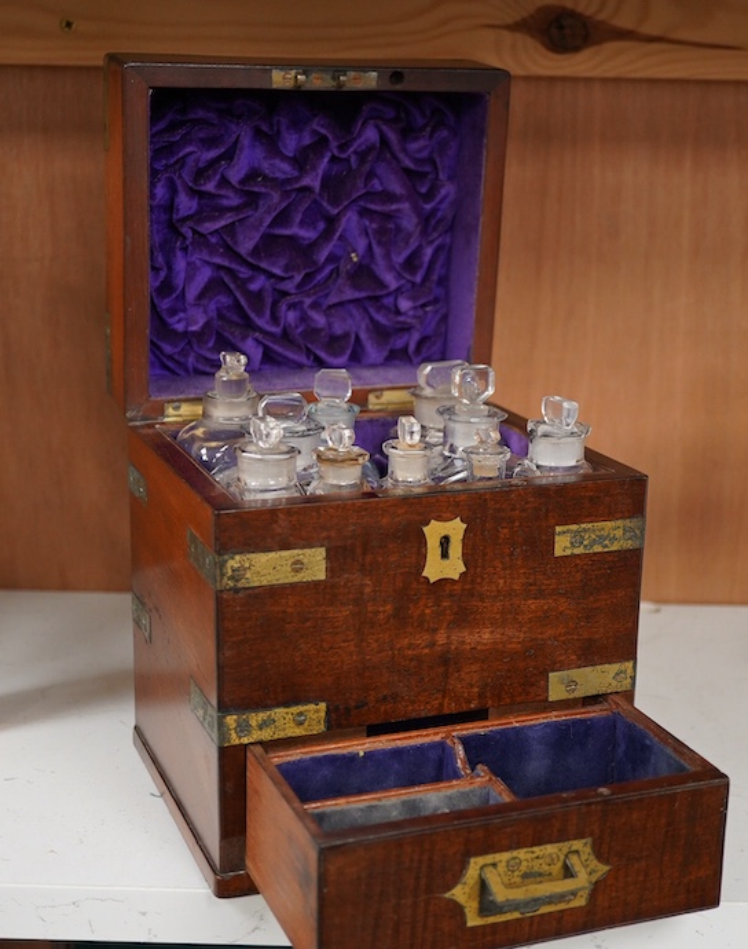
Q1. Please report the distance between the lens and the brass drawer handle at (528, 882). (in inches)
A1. 38.1

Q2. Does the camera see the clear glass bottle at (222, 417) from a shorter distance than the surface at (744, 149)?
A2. Yes

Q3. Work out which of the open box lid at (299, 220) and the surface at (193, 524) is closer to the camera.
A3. surface at (193, 524)

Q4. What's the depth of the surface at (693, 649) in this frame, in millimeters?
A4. 1343

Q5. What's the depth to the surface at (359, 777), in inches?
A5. 40.8

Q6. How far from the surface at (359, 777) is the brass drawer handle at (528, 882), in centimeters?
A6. 10.5

